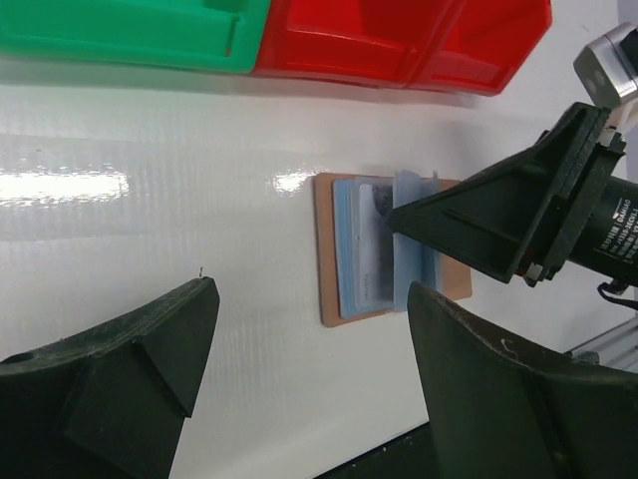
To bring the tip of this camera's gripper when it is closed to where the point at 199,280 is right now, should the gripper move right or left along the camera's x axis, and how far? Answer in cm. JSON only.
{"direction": "left", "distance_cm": 3.8}

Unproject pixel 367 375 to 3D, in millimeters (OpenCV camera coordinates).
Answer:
(35, 100, 287)

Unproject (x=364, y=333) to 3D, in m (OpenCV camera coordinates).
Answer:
(0.033, 0.069, 0.287)

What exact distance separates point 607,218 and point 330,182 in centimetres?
16.3

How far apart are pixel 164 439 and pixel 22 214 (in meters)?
0.136

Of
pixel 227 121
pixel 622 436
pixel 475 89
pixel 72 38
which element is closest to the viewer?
pixel 622 436

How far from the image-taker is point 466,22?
1.127ft

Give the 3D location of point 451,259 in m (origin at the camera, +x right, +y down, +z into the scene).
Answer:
(0.109, 0.017, 0.324)

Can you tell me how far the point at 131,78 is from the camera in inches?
7.98

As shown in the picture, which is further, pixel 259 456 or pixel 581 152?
pixel 259 456

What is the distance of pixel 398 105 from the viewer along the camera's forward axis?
0.311 metres

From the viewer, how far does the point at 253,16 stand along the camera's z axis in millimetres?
187

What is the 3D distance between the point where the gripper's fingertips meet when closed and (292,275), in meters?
0.105

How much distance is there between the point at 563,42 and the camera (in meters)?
0.475

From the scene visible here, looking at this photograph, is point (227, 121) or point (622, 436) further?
point (227, 121)

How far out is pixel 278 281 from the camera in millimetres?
248

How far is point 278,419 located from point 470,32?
35.0 centimetres

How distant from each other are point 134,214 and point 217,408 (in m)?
0.119

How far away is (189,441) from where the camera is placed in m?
0.216

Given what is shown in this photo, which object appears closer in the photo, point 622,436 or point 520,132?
point 622,436

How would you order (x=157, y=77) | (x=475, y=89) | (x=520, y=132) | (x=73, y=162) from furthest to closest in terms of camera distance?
(x=520, y=132), (x=475, y=89), (x=157, y=77), (x=73, y=162)

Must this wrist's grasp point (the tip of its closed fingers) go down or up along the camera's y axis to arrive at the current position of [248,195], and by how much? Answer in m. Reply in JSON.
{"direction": "up", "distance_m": 0.043}

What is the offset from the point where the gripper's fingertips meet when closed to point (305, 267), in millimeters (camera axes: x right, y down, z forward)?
(-5, 2, 109)

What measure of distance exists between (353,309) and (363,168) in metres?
0.104

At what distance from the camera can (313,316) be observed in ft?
0.859

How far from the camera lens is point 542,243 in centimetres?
21.3

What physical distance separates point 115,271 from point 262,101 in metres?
0.132
